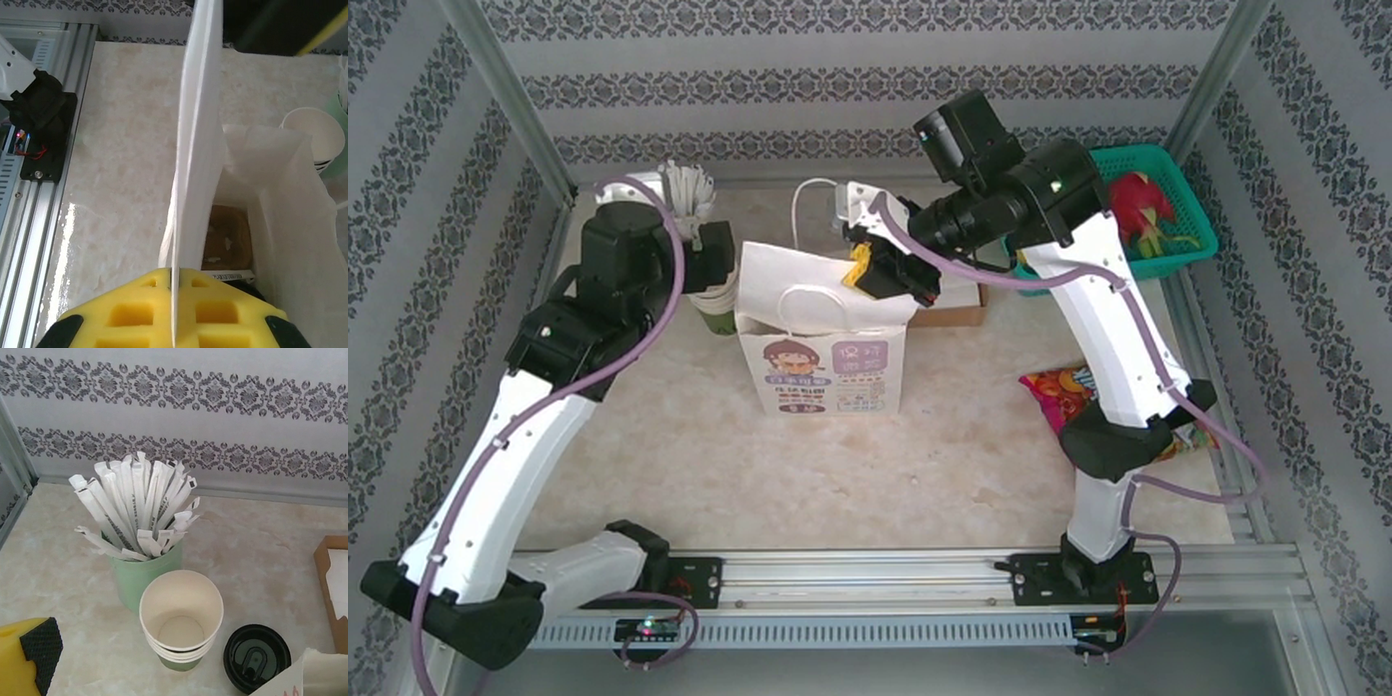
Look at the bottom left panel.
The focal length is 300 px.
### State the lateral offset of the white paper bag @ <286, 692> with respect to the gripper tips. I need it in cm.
Right by 5.3 centimeters

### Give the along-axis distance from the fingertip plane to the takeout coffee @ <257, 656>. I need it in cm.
22.6 centimeters

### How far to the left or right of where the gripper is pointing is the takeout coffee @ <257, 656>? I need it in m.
Right by 0.070 meters

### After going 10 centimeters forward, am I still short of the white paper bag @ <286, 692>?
No

